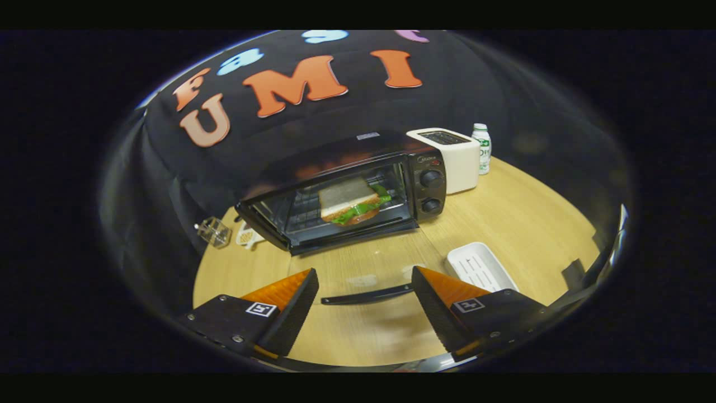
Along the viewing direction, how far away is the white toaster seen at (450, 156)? 33.6cm
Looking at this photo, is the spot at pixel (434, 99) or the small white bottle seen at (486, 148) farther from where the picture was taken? the spot at pixel (434, 99)
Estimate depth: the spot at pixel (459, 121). 60.0cm
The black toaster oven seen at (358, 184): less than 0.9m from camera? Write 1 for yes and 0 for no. 1
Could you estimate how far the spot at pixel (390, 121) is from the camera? 59.4cm
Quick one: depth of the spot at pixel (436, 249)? 31.2cm
